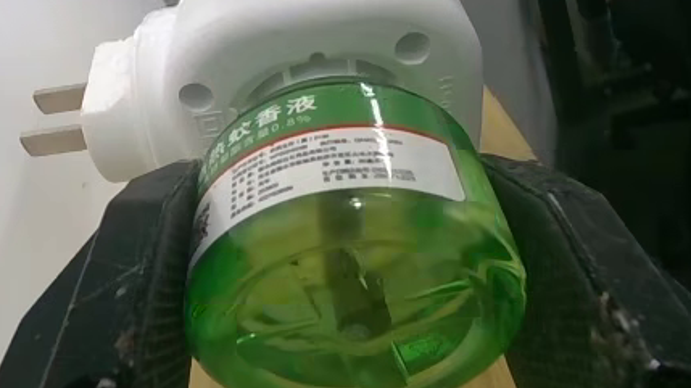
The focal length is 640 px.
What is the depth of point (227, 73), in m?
0.09
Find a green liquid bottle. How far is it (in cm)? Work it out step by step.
Location: (345, 239)
Edge pixels: (195, 247), (516, 247)
Size in the image = 516 - 195 = 321 px
Actual size ≈ 3.6 cm
Depth = focal length * actual size / size in the image = 640 * 3.6 / 321 = 7.2 cm
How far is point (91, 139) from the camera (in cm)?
11.3
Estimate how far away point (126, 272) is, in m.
0.07
